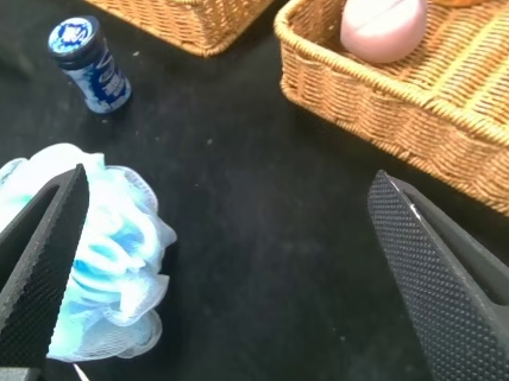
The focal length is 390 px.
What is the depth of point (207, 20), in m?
0.36
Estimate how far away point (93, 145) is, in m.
0.38
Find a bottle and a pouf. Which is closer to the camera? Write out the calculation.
Bottle: pixel (89, 65), depth ~ 34.1 cm
Pouf: pixel (101, 262), depth ~ 21.7 cm
Compare the depths: 21.7 < 34.1
Answer: pouf
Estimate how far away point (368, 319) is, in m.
0.24
